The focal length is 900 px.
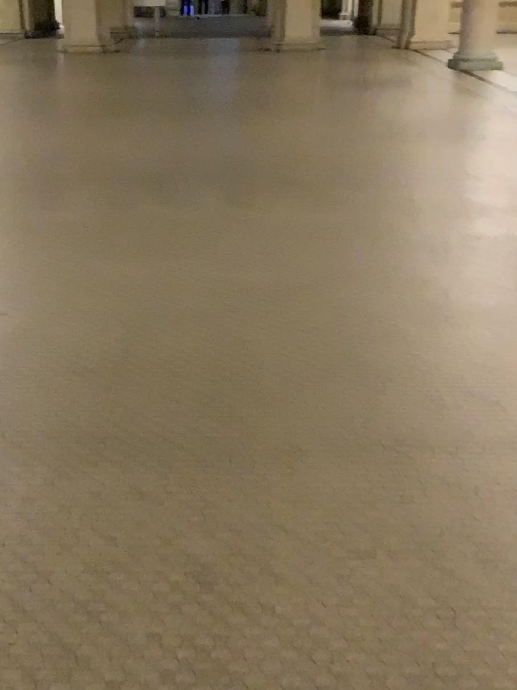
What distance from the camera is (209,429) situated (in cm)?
316

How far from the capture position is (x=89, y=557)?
2.44 meters

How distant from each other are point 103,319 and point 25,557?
1.82 meters

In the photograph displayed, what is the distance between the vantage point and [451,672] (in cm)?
210

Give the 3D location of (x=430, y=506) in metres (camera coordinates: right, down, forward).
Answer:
(0.51, 0.48, 2.73)

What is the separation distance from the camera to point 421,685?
6.75 feet

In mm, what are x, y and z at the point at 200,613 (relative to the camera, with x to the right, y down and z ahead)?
(-144, 663, 2249)

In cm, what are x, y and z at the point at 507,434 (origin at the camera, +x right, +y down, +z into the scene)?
(85, 31, 318)

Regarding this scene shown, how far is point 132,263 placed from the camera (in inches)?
190

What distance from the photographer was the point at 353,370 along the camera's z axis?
365cm

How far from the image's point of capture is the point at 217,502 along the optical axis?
2729mm

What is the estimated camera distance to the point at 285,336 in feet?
13.0

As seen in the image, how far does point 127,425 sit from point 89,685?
4.15 feet

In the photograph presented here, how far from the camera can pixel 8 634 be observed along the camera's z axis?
2149 millimetres
